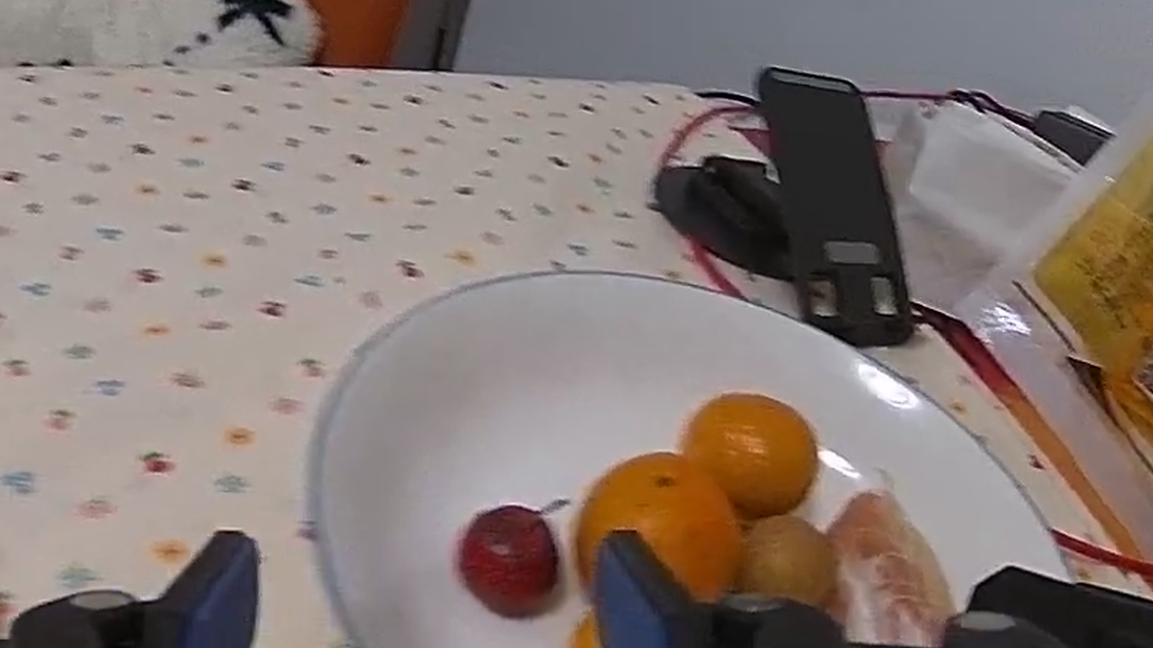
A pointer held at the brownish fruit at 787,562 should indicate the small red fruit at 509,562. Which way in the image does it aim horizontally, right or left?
left
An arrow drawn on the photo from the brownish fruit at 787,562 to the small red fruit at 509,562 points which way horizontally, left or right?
left
